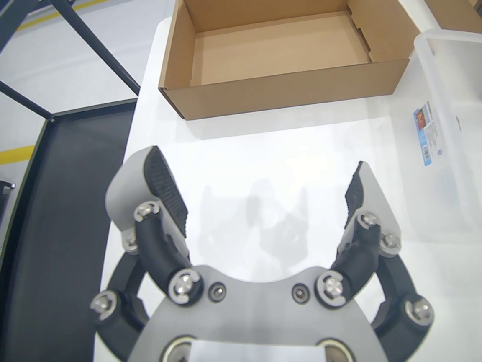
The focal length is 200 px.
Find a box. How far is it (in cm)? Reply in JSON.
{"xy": [279, 19], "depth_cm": 35.9}
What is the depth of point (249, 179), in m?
0.245
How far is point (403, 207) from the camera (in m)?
0.213
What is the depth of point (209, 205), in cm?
23.9
